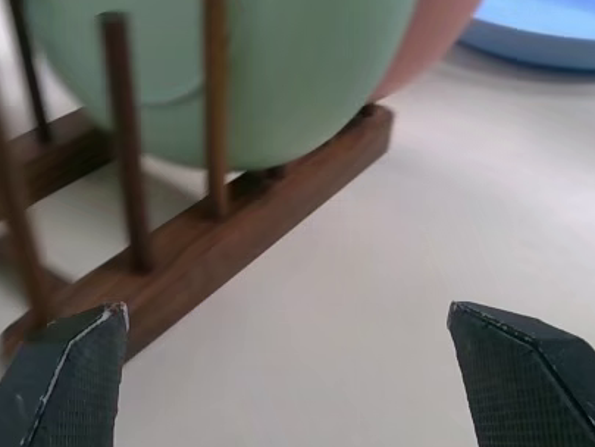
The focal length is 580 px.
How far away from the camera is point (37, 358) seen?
0.072 meters

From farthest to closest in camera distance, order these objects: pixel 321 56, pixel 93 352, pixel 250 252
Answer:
pixel 250 252 → pixel 321 56 → pixel 93 352

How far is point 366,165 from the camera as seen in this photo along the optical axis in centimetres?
28.1

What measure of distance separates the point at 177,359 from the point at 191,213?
0.056 metres

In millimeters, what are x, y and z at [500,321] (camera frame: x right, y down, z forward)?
(30, 15, 90)

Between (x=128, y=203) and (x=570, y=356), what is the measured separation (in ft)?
0.412

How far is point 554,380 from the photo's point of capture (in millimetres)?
74

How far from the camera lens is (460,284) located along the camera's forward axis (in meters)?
0.219

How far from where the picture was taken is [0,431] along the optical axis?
0.059 m

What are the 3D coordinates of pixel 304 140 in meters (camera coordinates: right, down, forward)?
(0.002, -0.029, 0.207)

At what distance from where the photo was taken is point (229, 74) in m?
0.182

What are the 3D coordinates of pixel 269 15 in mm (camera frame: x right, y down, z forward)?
(-8, -58, 168)

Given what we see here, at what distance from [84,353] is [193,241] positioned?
0.394ft

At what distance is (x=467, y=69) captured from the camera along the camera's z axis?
39.4 centimetres

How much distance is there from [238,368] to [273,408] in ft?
0.061

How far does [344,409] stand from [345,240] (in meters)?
0.085

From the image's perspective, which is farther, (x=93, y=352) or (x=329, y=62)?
(x=329, y=62)

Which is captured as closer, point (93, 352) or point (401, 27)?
point (93, 352)

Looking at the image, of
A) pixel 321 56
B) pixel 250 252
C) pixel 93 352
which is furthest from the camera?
pixel 250 252

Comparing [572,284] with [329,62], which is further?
[572,284]

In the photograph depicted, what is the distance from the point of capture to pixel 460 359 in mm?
105

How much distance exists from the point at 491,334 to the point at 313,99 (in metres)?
0.114

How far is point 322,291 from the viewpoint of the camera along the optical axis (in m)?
0.210
